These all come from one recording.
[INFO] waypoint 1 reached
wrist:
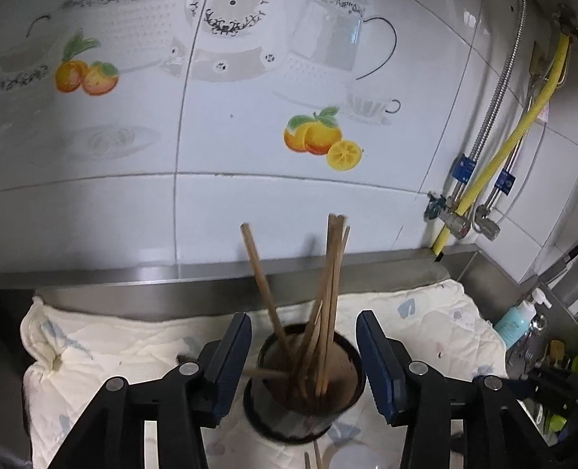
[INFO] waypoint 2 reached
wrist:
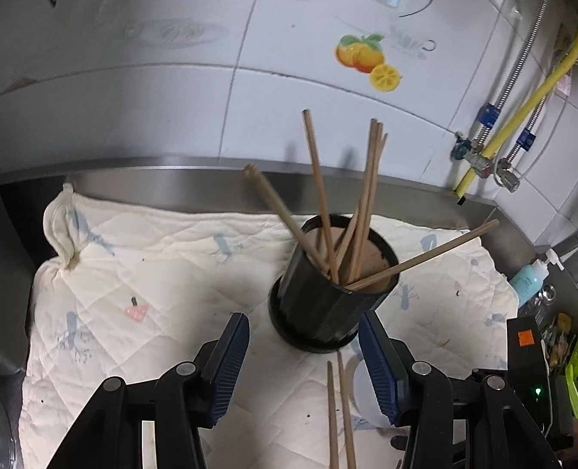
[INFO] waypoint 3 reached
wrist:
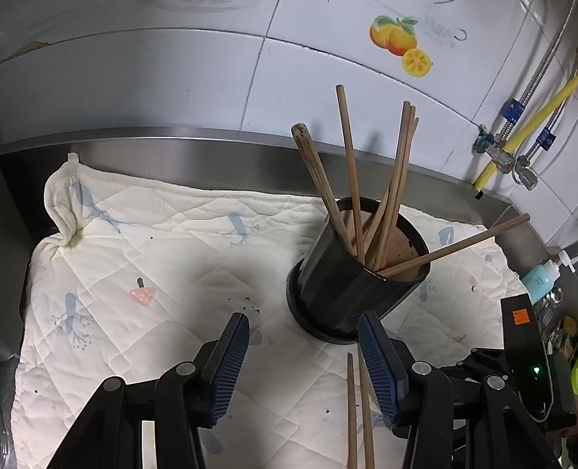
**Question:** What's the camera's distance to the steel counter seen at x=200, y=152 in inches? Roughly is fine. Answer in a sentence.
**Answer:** The photo places the steel counter seen at x=200, y=152 at a depth of 10 inches.

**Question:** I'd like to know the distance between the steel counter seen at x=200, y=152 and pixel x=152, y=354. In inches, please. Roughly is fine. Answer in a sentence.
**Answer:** The distance separating the steel counter seen at x=200, y=152 and pixel x=152, y=354 is roughly 8 inches.

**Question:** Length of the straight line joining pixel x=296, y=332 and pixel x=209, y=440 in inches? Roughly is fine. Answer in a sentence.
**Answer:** A straight line from pixel x=296, y=332 to pixel x=209, y=440 would be 5 inches long.

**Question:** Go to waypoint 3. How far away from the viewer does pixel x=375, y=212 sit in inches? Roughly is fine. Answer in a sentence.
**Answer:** Pixel x=375, y=212 is at a depth of 10 inches.

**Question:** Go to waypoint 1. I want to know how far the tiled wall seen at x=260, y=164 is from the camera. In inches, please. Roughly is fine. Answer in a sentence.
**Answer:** Looking through the camera, the tiled wall seen at x=260, y=164 is about 10 inches away.

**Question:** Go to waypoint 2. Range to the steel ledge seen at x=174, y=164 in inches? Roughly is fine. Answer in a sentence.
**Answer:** The distance between the camera and the steel ledge seen at x=174, y=164 comes out to 10 inches.

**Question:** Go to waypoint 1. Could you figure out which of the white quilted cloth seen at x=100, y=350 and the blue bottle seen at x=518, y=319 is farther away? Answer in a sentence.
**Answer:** Of the white quilted cloth seen at x=100, y=350 and the blue bottle seen at x=518, y=319, the camera is farther from the blue bottle.

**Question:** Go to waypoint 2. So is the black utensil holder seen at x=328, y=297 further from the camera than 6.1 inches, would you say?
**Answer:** yes

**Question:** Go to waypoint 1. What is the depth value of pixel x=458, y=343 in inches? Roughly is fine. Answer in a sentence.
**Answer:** The scene depth at pixel x=458, y=343 is 16 inches.

